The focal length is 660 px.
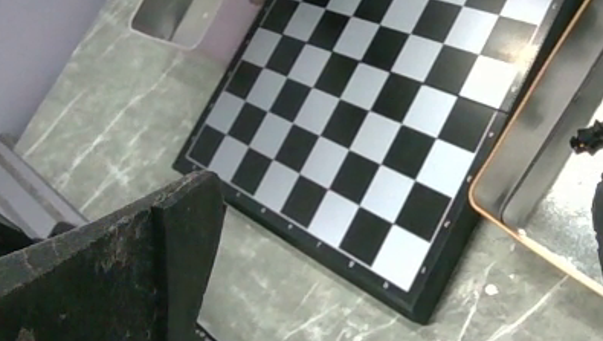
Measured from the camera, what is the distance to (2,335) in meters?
0.08

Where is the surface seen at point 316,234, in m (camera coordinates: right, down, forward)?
(0.013, 0.044, 0.475)

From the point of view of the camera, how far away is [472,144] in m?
0.42

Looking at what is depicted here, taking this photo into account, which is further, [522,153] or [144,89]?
[144,89]

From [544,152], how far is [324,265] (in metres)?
0.17

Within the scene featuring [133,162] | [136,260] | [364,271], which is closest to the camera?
[136,260]

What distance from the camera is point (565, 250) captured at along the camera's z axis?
1.230ft

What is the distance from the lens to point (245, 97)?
571 millimetres

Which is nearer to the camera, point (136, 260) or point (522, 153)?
point (136, 260)

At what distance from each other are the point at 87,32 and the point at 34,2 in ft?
0.20

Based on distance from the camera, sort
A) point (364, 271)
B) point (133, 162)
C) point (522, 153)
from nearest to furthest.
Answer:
1. point (522, 153)
2. point (364, 271)
3. point (133, 162)

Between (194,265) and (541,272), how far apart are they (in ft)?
0.96

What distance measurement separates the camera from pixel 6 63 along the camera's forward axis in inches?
31.42

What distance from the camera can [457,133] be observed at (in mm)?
427

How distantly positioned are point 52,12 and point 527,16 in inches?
22.75

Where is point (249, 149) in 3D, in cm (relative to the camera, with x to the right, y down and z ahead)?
(-3.8, -1.8, 54.6)

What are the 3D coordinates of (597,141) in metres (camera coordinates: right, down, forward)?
(0.178, -0.016, 0.374)

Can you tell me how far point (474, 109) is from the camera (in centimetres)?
42.5

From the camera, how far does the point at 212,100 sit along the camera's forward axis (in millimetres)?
596

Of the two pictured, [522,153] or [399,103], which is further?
[399,103]

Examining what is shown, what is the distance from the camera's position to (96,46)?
0.78 meters

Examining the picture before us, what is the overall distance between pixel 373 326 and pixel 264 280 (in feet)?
0.34

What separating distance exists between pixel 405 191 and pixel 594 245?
0.13 meters
